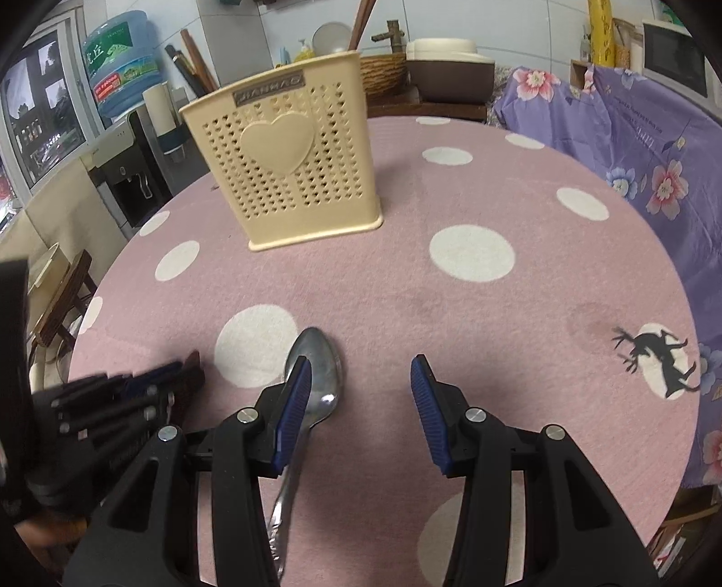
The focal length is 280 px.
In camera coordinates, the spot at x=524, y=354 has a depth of 14.7 cm.
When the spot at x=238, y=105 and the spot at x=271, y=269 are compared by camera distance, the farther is the spot at x=271, y=269.
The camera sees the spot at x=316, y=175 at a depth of 20.5 cm.
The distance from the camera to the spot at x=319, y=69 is 13.7 cm.
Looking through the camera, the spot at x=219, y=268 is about 25.0 cm away.
